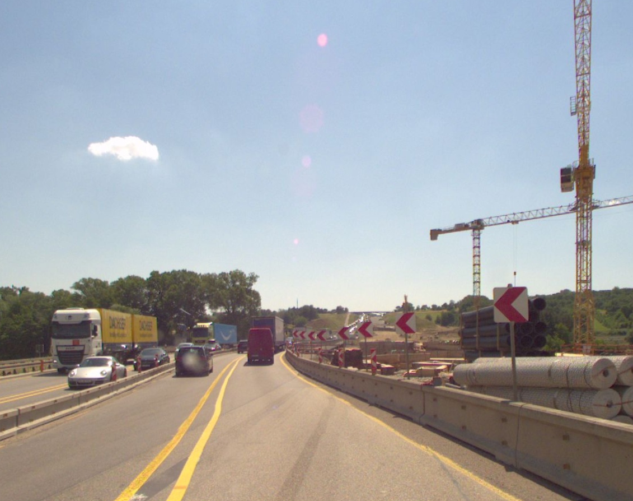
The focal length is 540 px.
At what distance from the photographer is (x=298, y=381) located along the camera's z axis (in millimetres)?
24031

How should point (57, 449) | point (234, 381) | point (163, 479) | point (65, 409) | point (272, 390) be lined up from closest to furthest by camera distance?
point (163, 479)
point (57, 449)
point (65, 409)
point (272, 390)
point (234, 381)

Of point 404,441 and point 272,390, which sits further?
point 272,390

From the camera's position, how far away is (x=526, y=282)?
7.43 meters

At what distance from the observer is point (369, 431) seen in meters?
9.74

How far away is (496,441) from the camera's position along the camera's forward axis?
732cm

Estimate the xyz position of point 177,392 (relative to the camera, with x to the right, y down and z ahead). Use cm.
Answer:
(-513, 509, 1913)

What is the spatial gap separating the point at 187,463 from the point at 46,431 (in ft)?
16.4

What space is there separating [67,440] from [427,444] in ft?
20.7

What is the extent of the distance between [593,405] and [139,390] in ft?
54.7

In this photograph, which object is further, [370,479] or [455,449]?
[455,449]

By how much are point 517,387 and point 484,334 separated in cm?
755

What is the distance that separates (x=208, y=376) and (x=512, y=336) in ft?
56.5

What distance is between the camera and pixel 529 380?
9.40 metres

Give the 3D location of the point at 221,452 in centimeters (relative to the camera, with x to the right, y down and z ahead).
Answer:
(-143, 296, 771)

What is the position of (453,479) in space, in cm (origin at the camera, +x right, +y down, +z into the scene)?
(155, 255, 593)

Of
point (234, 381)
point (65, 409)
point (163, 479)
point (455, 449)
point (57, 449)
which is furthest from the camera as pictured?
point (234, 381)

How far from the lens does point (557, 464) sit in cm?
580

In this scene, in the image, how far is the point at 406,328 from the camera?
1323 centimetres

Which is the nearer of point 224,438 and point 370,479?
point 370,479

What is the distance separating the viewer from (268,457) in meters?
7.30

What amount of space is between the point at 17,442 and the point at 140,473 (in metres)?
3.91

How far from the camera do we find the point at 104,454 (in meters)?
7.75
